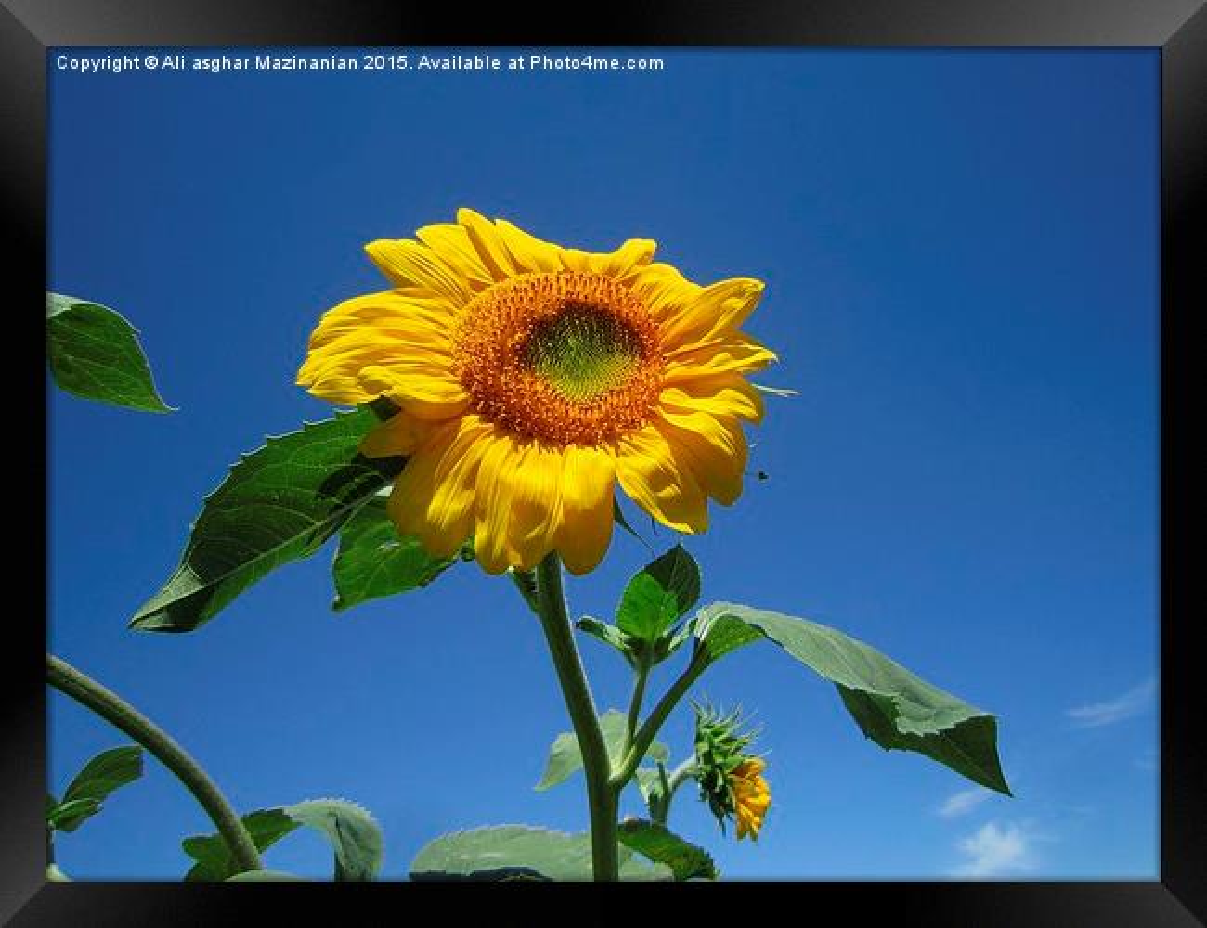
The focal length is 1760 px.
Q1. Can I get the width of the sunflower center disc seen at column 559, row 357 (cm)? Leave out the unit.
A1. 7.8

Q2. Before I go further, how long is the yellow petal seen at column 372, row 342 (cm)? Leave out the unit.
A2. 5.8

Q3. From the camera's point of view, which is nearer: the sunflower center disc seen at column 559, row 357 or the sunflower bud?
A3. sunflower center disc

